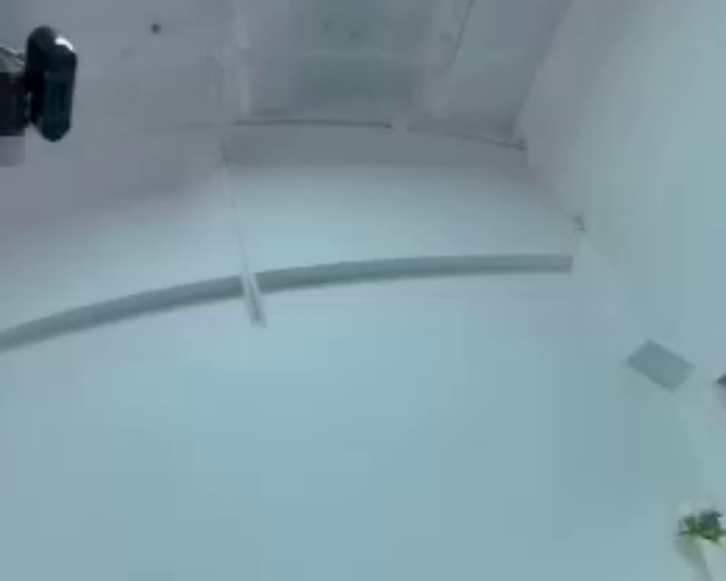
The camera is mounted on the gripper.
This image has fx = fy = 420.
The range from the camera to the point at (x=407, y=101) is 2.15 m.
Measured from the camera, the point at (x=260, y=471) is 0.92 m away.
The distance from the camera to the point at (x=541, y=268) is 1.60 m.
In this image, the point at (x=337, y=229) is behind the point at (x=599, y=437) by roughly 0.44 m.
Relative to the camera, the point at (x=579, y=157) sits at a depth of 1.79 m.
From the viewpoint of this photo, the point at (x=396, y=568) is 0.78 m away.
